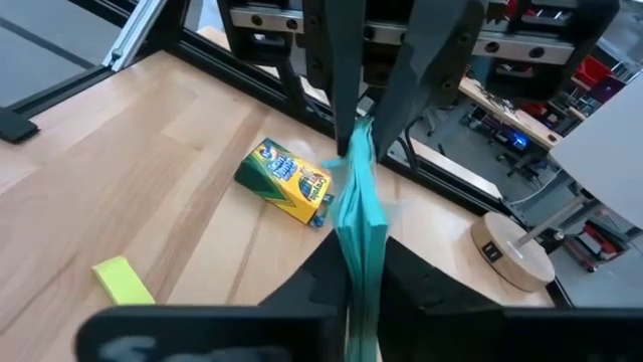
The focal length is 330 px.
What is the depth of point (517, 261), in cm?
48.6
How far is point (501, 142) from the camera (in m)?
3.926
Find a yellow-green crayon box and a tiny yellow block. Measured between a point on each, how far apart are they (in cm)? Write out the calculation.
Yellow-green crayon box: pixel (275, 174), depth ≈ 35.9 cm
Tiny yellow block: pixel (126, 290), depth ≈ 22.6 cm
Gap across the image ≈ 12.1 cm
Depth gap = 35.9 − 22.6 = 13.3 cm
Total distance = √(gap across the image² + depth gap²) = √(12.1² + 13.3²) = 18.0 cm
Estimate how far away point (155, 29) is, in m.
0.454
